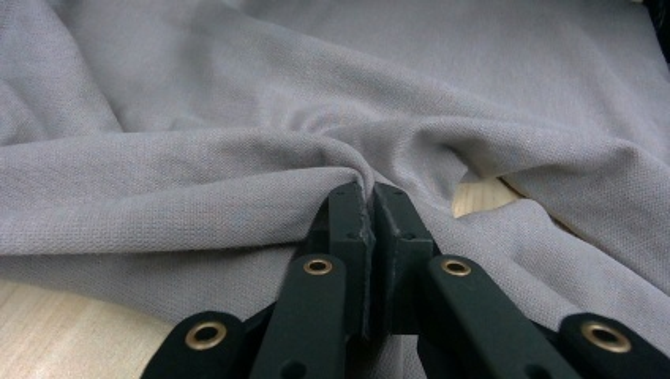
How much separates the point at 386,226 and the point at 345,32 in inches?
5.69

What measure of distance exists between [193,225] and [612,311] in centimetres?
15.1

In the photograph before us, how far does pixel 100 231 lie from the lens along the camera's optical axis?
90mm

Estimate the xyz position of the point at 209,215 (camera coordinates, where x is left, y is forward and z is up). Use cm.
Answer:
(3.5, 9.6, -0.8)

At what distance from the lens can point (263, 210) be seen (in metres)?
0.100

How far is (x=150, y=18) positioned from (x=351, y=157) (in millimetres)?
141

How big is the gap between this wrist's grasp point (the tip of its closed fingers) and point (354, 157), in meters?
0.021

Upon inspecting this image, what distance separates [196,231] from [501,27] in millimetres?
212

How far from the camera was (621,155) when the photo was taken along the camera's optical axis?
142mm

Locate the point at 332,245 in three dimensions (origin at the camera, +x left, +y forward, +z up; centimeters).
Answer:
(0.0, 7.8, -1.3)

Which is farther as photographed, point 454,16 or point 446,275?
point 454,16

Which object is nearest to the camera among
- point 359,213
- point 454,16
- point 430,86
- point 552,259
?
point 359,213

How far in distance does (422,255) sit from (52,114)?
0.484 ft

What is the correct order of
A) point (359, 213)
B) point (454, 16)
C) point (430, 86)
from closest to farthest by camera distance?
point (359, 213)
point (430, 86)
point (454, 16)

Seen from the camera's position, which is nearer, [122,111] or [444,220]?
[444,220]

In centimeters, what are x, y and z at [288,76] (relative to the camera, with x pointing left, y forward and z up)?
(2.3, 17.2, 5.6)

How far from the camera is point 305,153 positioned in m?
0.127

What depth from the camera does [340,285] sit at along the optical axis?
0.065 metres

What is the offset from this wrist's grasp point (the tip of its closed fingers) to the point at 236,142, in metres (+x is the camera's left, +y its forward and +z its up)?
(0.045, 0.010, 0.023)

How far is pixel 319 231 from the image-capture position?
8.7 cm

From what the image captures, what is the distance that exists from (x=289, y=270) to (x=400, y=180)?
0.280 ft

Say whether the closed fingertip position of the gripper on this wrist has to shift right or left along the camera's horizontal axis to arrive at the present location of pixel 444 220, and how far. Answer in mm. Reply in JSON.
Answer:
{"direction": "right", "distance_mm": 27}

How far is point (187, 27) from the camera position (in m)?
0.178

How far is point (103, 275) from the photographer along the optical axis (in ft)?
0.336

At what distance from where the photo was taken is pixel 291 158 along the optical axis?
129mm

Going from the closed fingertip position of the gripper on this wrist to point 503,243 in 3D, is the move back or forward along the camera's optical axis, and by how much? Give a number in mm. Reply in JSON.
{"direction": "forward", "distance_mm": 30}

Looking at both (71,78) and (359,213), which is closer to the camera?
(359,213)
